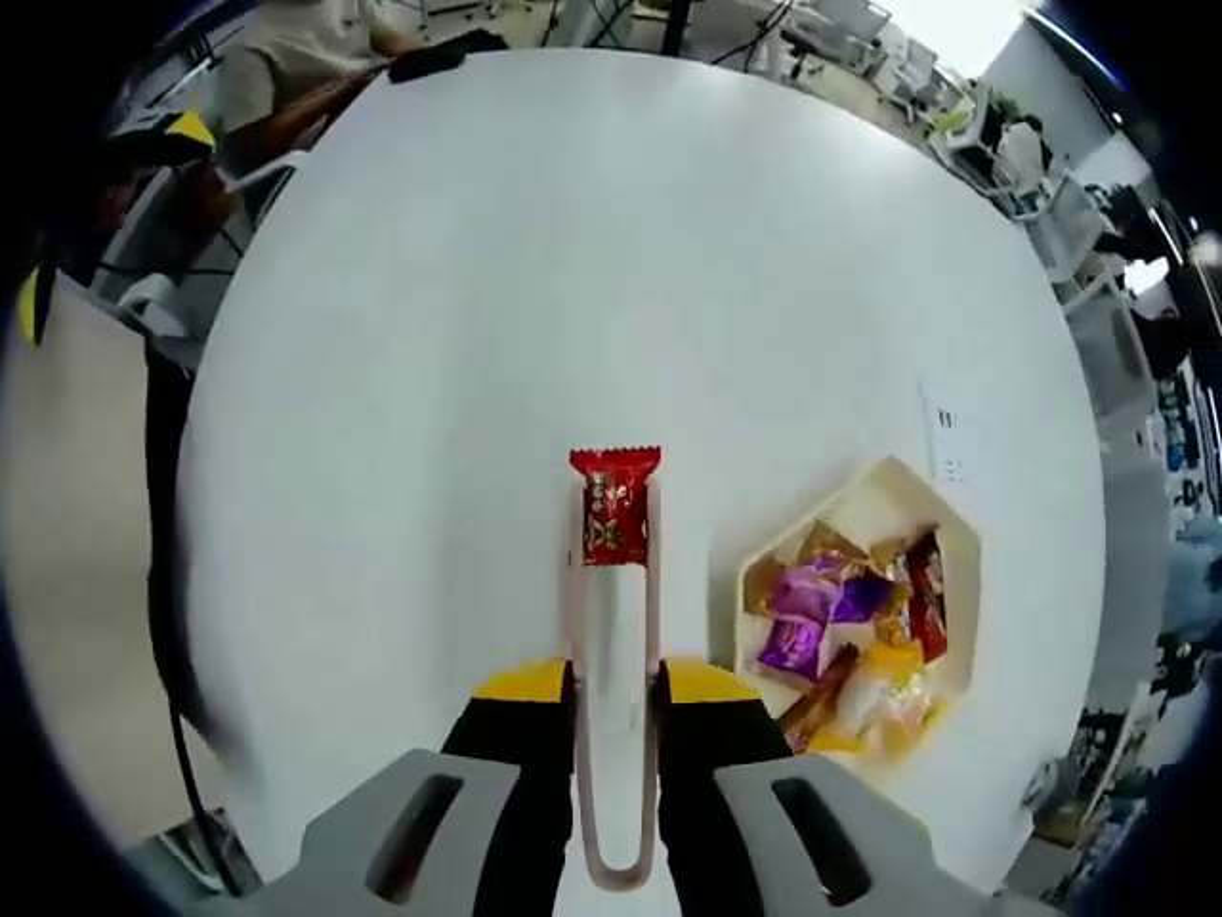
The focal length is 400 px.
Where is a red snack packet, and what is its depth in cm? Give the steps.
Location: (617, 472)
Edge pixels: (614, 449), (614, 564)
Span in pixels = 564 - 449 = 115 px
Physical span ≈ 3.7 cm
Distance = focal length × physical span / span in pixels = 400 × 3.7 / 115 = 12.9 cm
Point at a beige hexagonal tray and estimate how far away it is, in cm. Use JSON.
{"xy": [888, 501], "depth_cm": 20.3}
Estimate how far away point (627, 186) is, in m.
0.239
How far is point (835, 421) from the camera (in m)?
0.223
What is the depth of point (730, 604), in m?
0.196
